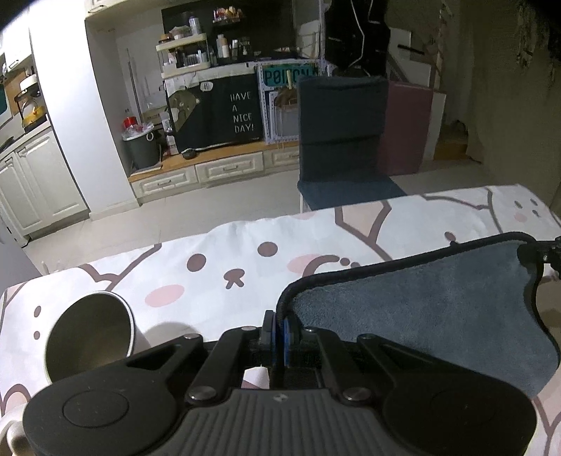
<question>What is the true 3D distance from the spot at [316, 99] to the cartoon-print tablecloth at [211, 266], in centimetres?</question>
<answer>74.2 centimetres</answer>
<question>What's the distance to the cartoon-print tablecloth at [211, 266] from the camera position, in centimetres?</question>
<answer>30.5 centimetres</answer>
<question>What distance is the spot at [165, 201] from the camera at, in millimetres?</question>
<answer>1784 millimetres</answer>
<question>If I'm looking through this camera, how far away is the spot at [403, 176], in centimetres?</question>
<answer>186.6 centimetres</answer>
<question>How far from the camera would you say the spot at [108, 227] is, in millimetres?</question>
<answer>1638 millimetres</answer>
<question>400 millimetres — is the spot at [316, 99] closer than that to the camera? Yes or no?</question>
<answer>no</answer>
